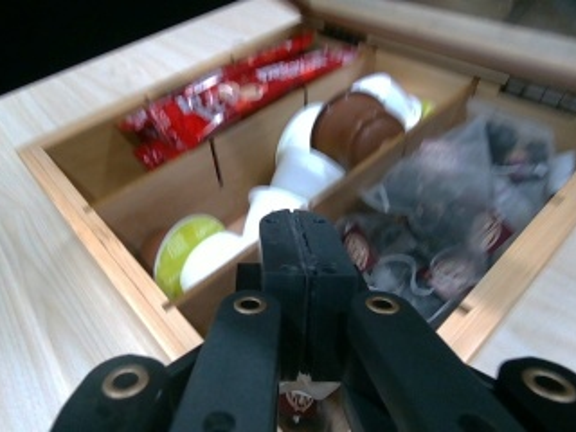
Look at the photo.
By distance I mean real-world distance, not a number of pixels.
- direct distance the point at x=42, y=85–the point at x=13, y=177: 167 mm
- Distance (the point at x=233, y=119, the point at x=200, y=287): 104 mm
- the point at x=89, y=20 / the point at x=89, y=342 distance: 707 mm
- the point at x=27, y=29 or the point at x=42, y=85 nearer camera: the point at x=42, y=85
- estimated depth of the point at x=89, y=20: 698 mm
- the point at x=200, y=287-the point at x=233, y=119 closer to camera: the point at x=200, y=287
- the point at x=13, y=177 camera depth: 308 mm
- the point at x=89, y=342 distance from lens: 205 mm
